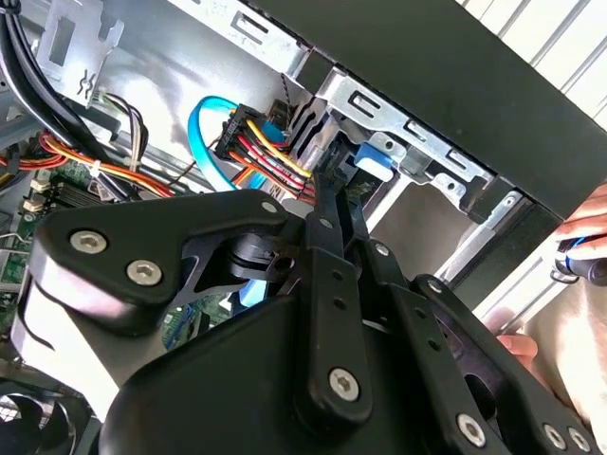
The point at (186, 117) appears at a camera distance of 30.0 centimeters.
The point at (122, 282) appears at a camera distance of 6.6 centimeters.
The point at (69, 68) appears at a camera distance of 22.2 centimeters.
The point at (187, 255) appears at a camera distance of 8.8 centimeters.
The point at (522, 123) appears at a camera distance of 14.0 centimeters.
